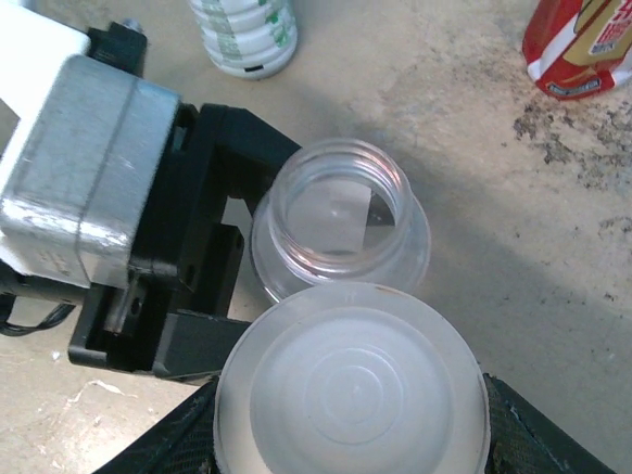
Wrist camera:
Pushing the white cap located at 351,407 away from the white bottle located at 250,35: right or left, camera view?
right
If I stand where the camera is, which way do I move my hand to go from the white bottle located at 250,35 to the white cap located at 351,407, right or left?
right
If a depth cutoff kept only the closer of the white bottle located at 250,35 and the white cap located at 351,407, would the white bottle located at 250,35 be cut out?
yes
